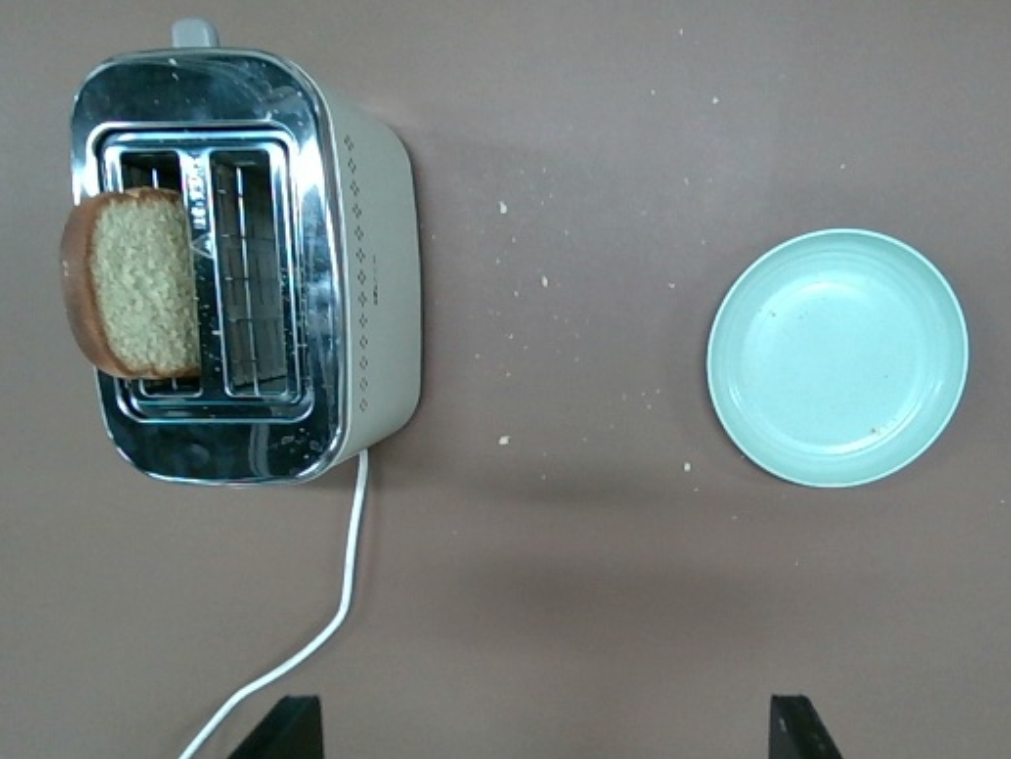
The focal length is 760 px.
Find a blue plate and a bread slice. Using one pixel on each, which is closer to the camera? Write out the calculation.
Blue plate: at (839, 337), depth ~ 59.4 cm
Bread slice: at (128, 265), depth ~ 41.0 cm
Comparison: 41.0 < 59.4
Closer to the camera: bread slice
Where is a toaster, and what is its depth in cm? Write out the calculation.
Pixel: (292, 182)
Edge pixels: (232, 50), (266, 483)
Size in the image = sqrt((266 - 232)**2 + (483 - 50)**2) = 434 px
Physical size ~ 24.4 cm
Distance from the camera = focal length * physical size / size in the image = 760 * 24.4 / 434 = 42.7 cm
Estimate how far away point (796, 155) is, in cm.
57.8
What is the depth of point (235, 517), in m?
0.650
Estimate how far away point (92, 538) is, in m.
0.660
